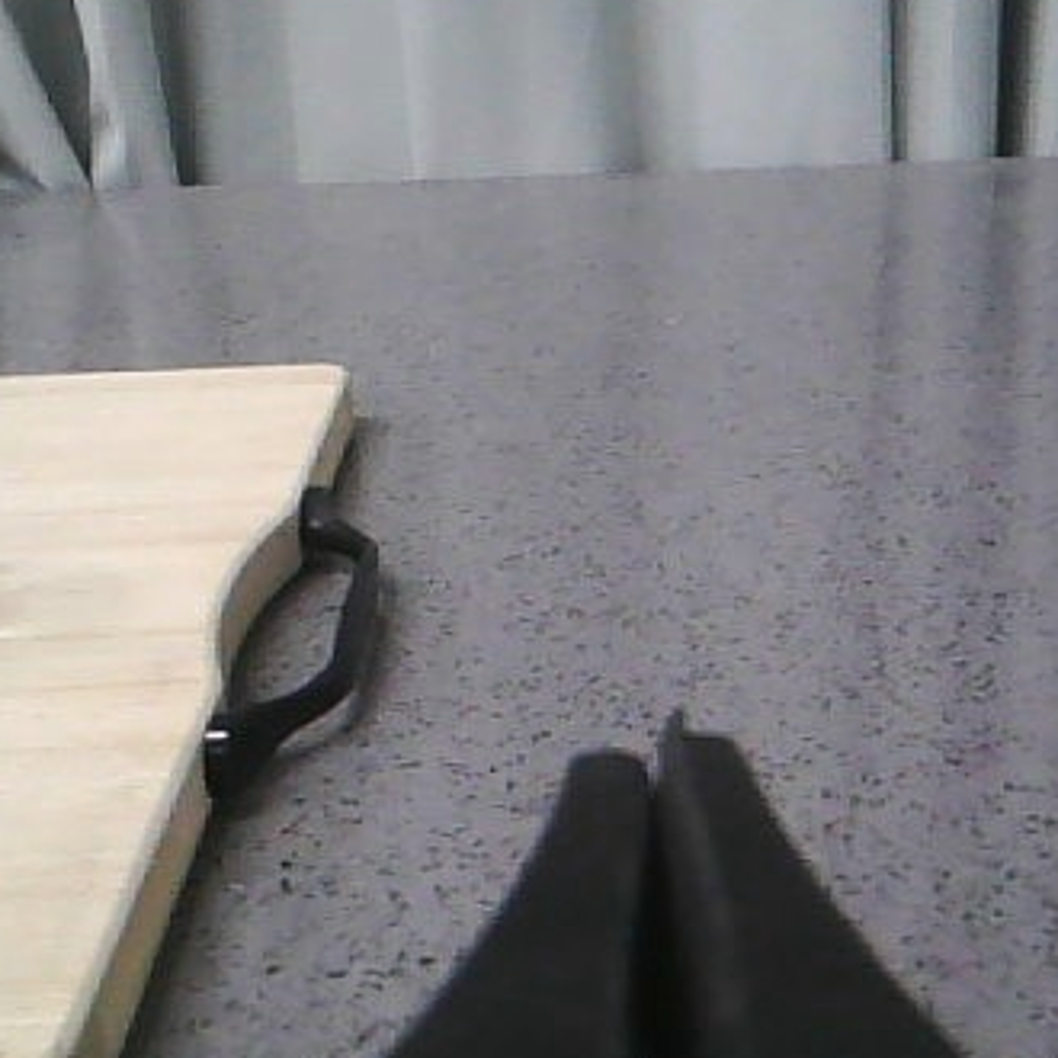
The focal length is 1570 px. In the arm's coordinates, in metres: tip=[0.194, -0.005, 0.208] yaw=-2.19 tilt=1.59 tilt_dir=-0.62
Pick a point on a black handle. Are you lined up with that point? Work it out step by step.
Black handle: at (309, 662)
Going straight down, the gripper lands: below the picture
Error right in the picture ≈ -0.081 m
Error up in the picture ≈ 0.199 m
Picture right, in the arm's axes = (cos(yaw), sin(yaw)) = (cos(-2.19), sin(-2.19)) = (-0.580, -0.814)
Picture up, in the arm's axes = (-sin(yaw), cos(yaw)) = (0.814, -0.580)
Move = error right · picture right + error up · picture up = -0.081 · (-0.580, -0.814) + 0.199 · (0.814, -0.580) = (0.209, -0.049) m
New position = tip + move = (0.194, -0.005) + (0.209, -0.049) = (0.403, -0.054) m
Distance to move = √(0.209² + (-0.049)²) = 0.215 m
Lined up (within 0.02 m)? 0.215 ≥ 0.02, so no
